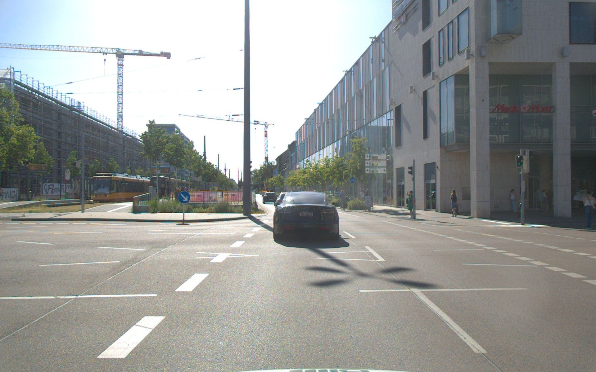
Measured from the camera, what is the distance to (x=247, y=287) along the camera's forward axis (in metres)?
7.74

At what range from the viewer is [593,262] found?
10.3 m

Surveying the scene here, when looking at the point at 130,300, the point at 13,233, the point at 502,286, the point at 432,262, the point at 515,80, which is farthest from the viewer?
the point at 515,80

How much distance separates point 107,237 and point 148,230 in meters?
2.85

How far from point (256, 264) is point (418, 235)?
8.70 metres

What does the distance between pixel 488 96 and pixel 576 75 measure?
8.46m

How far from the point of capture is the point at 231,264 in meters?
10.1

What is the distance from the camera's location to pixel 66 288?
7524mm

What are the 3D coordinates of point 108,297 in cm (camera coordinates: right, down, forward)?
(-267, 150, 690)

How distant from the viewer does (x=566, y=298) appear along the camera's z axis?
7.06 metres

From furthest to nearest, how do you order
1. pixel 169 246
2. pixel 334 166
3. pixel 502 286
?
pixel 334 166, pixel 169 246, pixel 502 286

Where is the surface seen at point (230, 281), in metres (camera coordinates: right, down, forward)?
(-1.17, 1.53, 8.13)

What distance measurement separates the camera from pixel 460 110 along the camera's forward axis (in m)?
34.3

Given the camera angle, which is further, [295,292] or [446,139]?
[446,139]

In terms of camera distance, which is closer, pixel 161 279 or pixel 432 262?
pixel 161 279

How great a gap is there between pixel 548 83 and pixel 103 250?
3212cm

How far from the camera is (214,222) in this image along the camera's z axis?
78.2ft

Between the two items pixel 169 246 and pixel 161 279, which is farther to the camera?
pixel 169 246

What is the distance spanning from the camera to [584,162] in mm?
42956

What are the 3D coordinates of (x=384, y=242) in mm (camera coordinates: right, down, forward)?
(2316, 1618, 14291)

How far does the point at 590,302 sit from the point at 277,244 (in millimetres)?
8323

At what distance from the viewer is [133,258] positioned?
11.0 m

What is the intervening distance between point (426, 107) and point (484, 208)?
11.7 m
